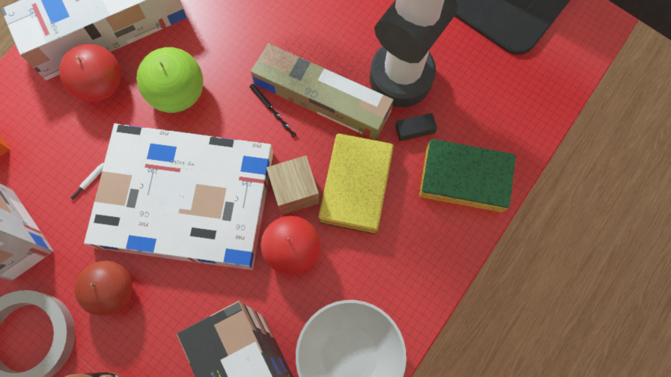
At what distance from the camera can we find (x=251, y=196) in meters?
0.712

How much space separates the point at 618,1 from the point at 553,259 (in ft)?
3.518

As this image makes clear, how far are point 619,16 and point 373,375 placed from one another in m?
0.571

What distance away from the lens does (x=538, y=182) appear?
173.0 centimetres

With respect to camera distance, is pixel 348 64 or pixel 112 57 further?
pixel 348 64

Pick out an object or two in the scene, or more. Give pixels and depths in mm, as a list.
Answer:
- box [180, 197]: 711 mm
- sponge [468, 175]: 724 mm
- block [416, 126]: 751 mm

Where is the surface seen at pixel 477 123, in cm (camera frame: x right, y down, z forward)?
(18.0, -8.3, 77.3)

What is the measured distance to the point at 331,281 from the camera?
717mm

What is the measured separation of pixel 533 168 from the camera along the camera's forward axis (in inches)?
29.81

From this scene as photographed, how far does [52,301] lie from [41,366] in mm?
70

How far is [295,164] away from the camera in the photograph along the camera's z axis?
705 millimetres

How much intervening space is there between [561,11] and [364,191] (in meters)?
0.368

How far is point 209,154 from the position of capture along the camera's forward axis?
72.6cm

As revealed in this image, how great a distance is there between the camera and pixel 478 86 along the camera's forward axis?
787 mm

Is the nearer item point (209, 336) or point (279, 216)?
point (209, 336)

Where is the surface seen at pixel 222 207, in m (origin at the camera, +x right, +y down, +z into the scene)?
(-0.132, 0.022, 0.708)

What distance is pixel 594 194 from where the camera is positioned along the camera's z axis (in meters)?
1.722

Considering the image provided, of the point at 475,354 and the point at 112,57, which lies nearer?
the point at 112,57
